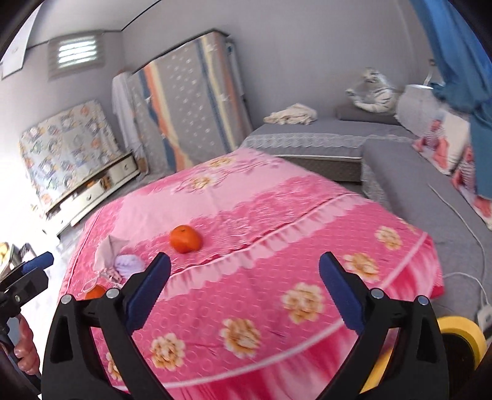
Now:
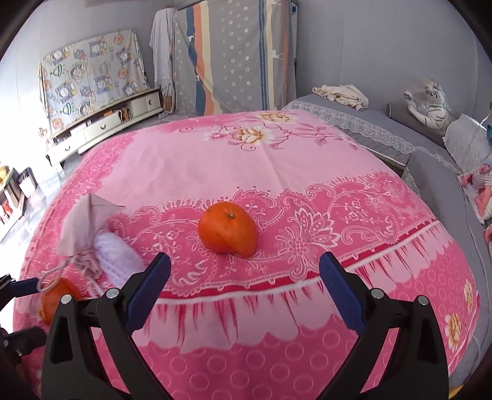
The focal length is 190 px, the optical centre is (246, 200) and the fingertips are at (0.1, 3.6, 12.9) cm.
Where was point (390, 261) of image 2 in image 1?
[287, 232]
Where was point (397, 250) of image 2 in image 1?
[294, 225]
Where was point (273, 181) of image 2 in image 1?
[213, 208]
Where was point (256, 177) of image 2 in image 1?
[202, 209]
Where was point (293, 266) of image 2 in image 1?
[221, 249]
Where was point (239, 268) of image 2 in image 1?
[194, 257]
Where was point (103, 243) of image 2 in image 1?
[121, 259]
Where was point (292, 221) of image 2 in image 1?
[222, 227]
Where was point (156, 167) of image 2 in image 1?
[143, 219]
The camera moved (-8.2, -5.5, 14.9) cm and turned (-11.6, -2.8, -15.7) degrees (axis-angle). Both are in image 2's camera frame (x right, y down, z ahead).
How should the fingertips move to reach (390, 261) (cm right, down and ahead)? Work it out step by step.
Same point in image 1: (287, 232)
Lens distortion: too large to triangulate
Depth ≈ 15.0 cm
Right of the camera ≈ 15.4 cm
Down from the camera ≈ 6.5 cm
From the fingertips = (right, down, depth) − fingertips = (15.4, 6.5, 15.0) − (0.1, 3.6, 12.9) = (15.3, 2.9, 2.1) cm
Between the fingers? no
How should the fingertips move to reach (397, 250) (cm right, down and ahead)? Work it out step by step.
Same point in image 1: (294, 225)
Lens distortion: too large to triangulate
Depth ≈ 15.8 cm
Right of the camera ≈ 17.1 cm
Down from the camera ≈ 5.8 cm
From the fingertips = (right, down, depth) − fingertips = (17.1, 5.8, 15.8) − (0.1, 3.6, 12.9) = (17.0, 2.2, 2.9) cm
Between the fingers? no
